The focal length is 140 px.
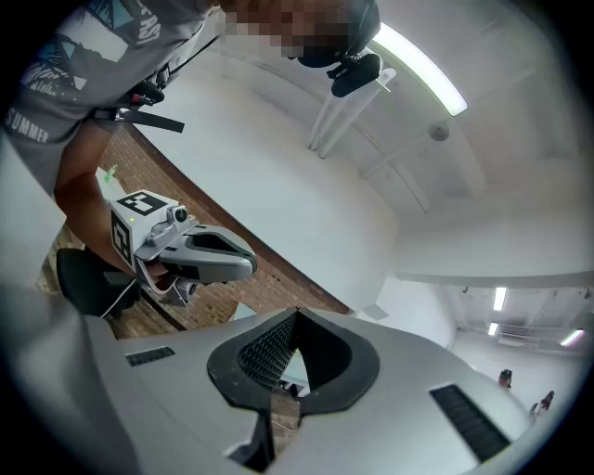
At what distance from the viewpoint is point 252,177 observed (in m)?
1.436

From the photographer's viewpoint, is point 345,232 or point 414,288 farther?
point 414,288

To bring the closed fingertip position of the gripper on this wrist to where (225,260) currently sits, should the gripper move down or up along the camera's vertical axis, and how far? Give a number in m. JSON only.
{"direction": "up", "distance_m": 0.033}

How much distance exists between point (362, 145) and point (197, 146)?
2.041 meters

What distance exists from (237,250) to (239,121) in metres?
2.123

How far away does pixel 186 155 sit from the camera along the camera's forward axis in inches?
48.47

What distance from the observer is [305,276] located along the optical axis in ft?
5.397

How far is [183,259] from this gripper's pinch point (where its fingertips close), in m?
0.121

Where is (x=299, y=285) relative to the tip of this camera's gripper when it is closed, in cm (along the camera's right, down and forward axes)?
(3.7, 47.5, 150.8)

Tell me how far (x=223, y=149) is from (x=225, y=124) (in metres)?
0.430

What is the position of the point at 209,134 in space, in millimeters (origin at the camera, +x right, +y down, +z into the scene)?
(-1072, -1298, 1320)

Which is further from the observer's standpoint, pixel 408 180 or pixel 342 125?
pixel 408 180

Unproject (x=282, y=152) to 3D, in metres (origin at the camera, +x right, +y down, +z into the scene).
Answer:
(-0.174, -1.084, 1.561)

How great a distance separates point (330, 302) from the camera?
1.711 meters

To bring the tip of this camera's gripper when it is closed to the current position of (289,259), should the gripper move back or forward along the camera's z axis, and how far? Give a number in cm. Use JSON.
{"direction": "forward", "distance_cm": 136.4}

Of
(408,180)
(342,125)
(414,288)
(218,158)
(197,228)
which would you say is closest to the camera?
(197,228)

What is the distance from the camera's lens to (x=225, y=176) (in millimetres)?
1352

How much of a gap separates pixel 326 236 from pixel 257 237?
30.52 inches

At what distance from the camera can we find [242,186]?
4.580 ft

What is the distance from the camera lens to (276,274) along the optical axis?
1548 mm

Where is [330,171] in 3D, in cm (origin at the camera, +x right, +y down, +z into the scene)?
(45.4, -92.5, 173.1)

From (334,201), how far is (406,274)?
1.324 meters

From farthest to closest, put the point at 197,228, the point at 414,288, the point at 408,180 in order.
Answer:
the point at 414,288, the point at 408,180, the point at 197,228

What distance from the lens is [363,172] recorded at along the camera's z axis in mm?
1812

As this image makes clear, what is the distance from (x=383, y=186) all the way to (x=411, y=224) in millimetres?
764

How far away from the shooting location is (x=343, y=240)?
1683 mm

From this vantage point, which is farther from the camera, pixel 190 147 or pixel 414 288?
pixel 414 288
